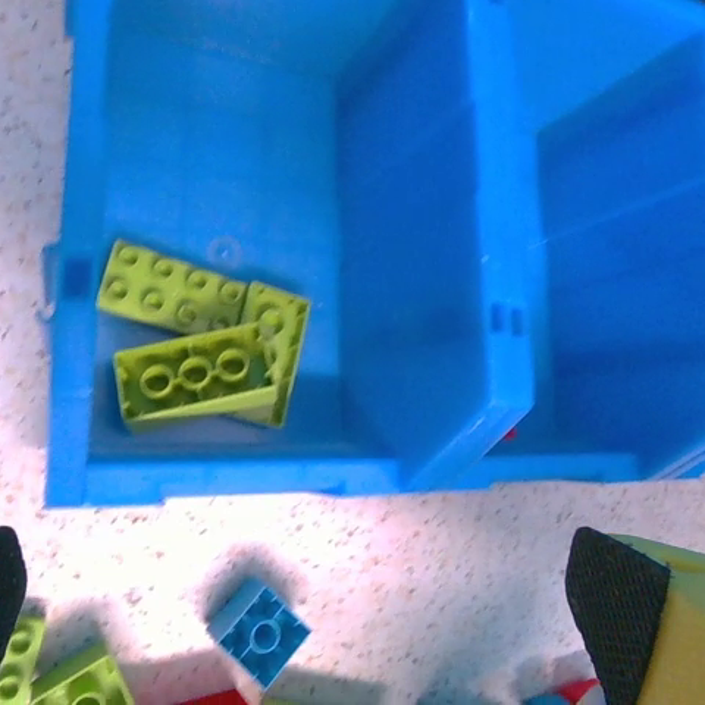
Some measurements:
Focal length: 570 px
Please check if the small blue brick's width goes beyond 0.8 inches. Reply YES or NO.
YES
